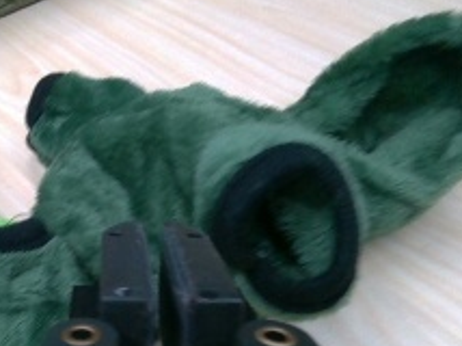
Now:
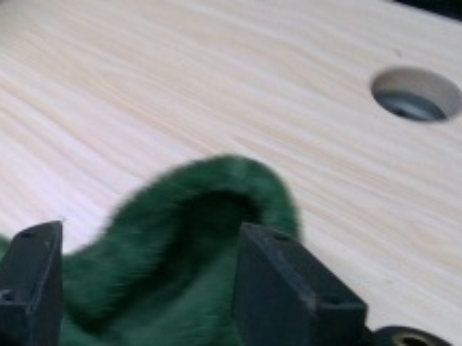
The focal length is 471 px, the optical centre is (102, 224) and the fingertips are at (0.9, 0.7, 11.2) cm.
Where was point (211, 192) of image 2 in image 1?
[425, 45]
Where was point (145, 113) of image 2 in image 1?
[305, 36]
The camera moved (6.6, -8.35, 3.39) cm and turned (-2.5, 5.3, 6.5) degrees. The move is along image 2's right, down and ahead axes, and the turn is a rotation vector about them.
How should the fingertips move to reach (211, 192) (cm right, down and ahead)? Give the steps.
Match in image 1: (425, 45)
Lens distortion: small
With the camera's turn undone = (425, 45) rotated by (2.5, -5.3, -6.5) degrees = (348, 0)
Shift in y = 0 - 192 = -192 px
Pixels from centre = 0 - 224 = -224 px
Depth = (focal length · move down - pixels from centre · move ahead) / shift = (471 · (-8.35) - (-224) · 3.39) / (-192) = (-3932.85 - (-759.36)) / (-192) = -3173.49 / (-192) = 16.5 cm
Right of the camera = (x - centre x) · depth / focal length = (211 - 102) · 16.5 / 471 = 3.8 cm
Down from the camera = (y - centre y) · depth / focal length = (192 - 224) · 16.5 / 471 = -1.1 cm
Offset = (right, down, depth) - fingertips = (3.8, -1.1, 16.5) - (0.9, 0.7, 11.2) = (2.9, -1.8, 5.3) cm
Would the fingertips close on that exact spot? no
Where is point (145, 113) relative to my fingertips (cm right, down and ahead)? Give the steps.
Match in image 1: (305, 36)
Lens distortion: small
With the camera's turn undone = (305, 36) rotated by (2.5, -5.3, -6.5) degrees = (236, -1)
Shift in y = -1 - 113 = -114 px
Pixels from centre = -1 - 224 = -225 px
Depth = (focal length · move down - pixels from centre · move ahead) / shift = (471 · (-8.35) - (-225) · 3.39) / (-114) = (-3932.85 - (-762.75)) / (-114) = -3170.1 / (-114) = 27.8 cm
Right of the camera = (x - centre x) · depth / focal length = (145 - 102) · 27.8 / 471 = 2.5 cm
Down from the camera = (y - centre y) · depth / focal length = (113 - 224) · 27.8 / 471 = -6.6 cm
Offset = (right, down, depth) - fingertips = (2.5, -6.6, 27.8) - (0.9, 0.7, 11.2) = (1.6, -7.3, 16.6) cm
Would the fingertips close on that exact spot? no
